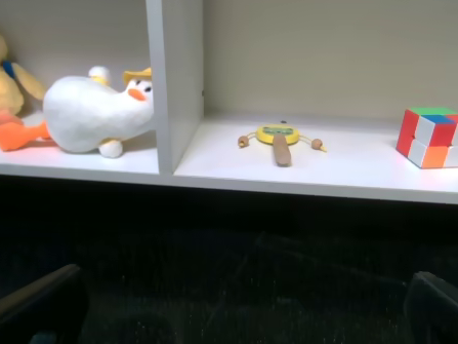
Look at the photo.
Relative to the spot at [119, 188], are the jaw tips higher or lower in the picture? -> In the picture, the jaw tips appear lower than the spot at [119, 188].
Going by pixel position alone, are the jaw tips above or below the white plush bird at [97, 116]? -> In the picture, the jaw tips are below the white plush bird at [97, 116].
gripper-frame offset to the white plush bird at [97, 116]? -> Shift 5.7 inches to the left, 1.2 inches down and 8.9 inches forward.
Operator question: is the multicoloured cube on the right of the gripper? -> yes
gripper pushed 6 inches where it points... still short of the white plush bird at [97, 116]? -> yes
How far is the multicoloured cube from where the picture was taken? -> Estimated at 12.9 inches.
